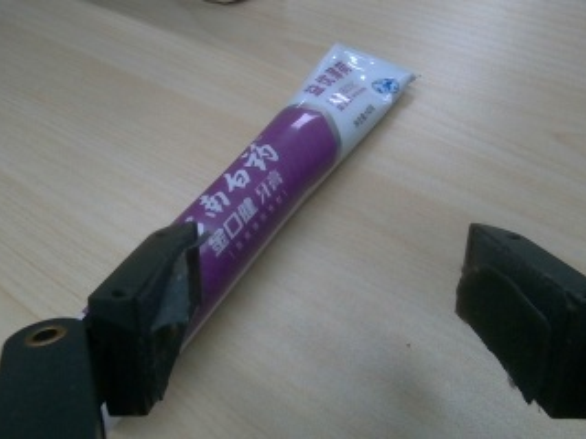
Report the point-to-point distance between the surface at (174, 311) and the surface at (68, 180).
13.0 centimeters
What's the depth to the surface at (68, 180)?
17.6 centimeters
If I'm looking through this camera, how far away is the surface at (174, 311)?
7.8 centimeters
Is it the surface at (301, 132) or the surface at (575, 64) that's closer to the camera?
The surface at (301, 132)
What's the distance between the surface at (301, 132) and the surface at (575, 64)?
16.5 centimeters
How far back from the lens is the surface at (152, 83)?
21.1 centimeters
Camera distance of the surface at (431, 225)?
15.8 centimeters
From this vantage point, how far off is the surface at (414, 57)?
21.6 centimeters
